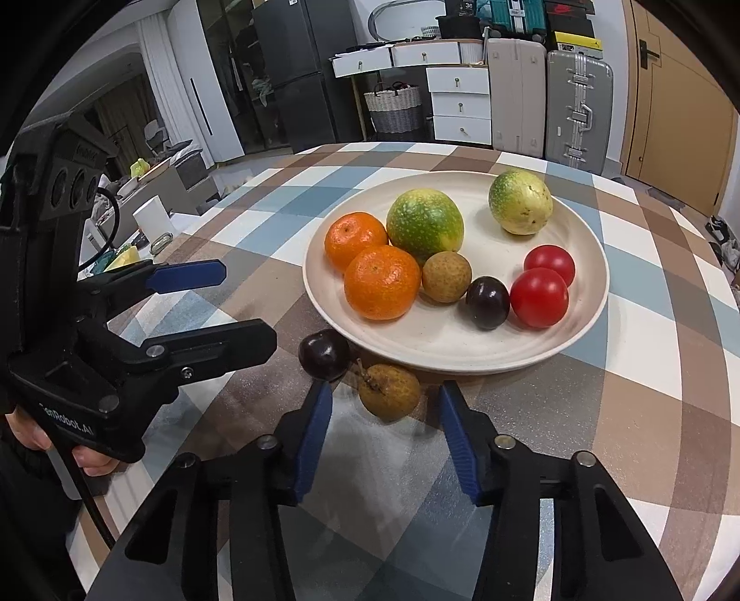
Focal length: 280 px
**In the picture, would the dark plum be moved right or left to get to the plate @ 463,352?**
right

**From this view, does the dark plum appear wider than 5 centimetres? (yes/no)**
no

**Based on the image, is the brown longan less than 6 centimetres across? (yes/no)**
yes

